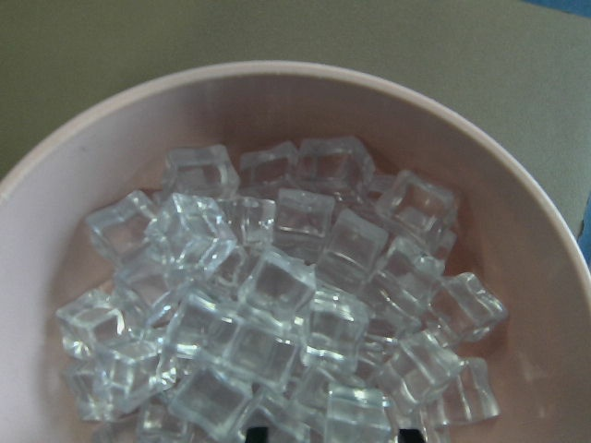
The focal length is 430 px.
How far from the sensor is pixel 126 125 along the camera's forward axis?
4.89 inches

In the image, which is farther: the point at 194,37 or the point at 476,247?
the point at 194,37

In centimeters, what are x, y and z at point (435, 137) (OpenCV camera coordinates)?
(4.3, -2.6, 13.1)

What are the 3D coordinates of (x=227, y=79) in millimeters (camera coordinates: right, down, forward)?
(-19, -38, 116)

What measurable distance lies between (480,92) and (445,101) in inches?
0.72

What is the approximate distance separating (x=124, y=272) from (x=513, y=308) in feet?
0.477

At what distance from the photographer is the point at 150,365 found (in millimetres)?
161

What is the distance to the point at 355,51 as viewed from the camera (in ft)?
0.696

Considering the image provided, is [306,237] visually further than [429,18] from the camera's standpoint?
No

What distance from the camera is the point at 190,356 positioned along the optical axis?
0.159 metres

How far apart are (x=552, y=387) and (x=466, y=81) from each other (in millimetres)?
145

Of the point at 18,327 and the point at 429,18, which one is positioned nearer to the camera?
the point at 18,327

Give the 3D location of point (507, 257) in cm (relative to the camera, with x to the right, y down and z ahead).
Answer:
(7.5, 1.4, 15.3)

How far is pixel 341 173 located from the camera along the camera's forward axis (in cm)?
16.5

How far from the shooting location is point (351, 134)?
6.15 inches

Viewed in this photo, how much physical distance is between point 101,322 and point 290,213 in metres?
0.083

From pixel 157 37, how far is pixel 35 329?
142 mm

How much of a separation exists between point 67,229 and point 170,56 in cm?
10.2

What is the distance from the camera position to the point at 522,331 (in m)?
0.159

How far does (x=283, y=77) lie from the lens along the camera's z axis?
0.386 feet

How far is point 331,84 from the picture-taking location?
0.120 m
